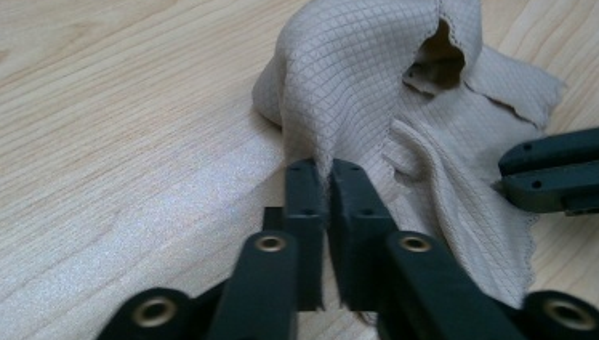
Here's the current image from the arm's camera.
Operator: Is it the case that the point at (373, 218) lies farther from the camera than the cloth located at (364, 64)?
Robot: Nope.
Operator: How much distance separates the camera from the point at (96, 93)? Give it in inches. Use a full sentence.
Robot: Measured from the camera, the point at (96, 93) is 5.5 inches away.
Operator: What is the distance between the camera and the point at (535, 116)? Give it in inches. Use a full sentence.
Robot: Measured from the camera, the point at (535, 116) is 7.0 inches away.
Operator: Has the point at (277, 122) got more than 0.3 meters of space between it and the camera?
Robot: Nope.
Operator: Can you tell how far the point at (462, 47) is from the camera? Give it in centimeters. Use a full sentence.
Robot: In camera coordinates, the point at (462, 47) has a depth of 13.7 centimeters.
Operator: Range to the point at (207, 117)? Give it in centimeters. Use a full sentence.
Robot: Measured from the camera, the point at (207, 117) is 14.5 centimeters away.
